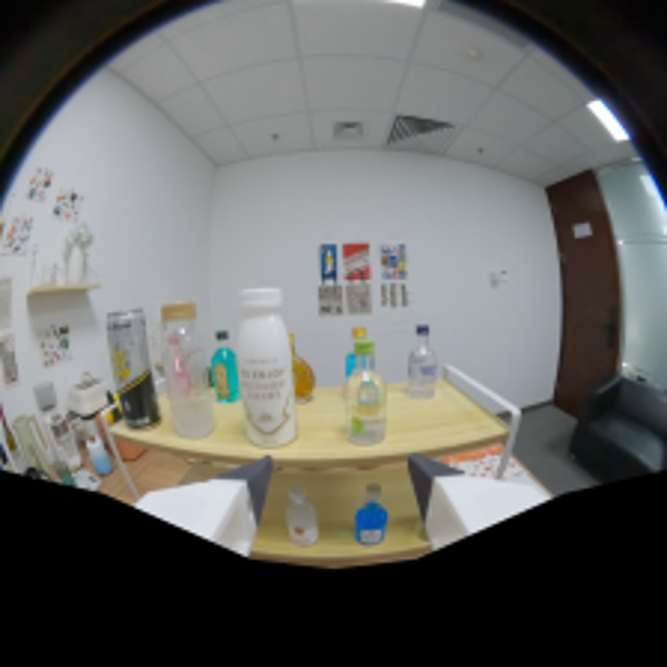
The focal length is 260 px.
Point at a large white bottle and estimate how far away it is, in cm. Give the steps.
Position in the image: (266, 352)
Edges: (238, 369), (289, 365)
Size in the image = √((289 - 238)² + (369 - 365)²) = 51 px
Actual size ≈ 4.6 cm
Depth = focal length × actual size / size in the image = 260 × 4.6 / 51 = 23.5 cm
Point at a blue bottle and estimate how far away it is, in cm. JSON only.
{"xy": [224, 364], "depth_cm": 33.5}
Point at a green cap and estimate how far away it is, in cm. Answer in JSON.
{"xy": [364, 349], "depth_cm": 23.0}
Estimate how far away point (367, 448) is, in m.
0.23
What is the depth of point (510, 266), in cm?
195.8
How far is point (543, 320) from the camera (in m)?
2.02
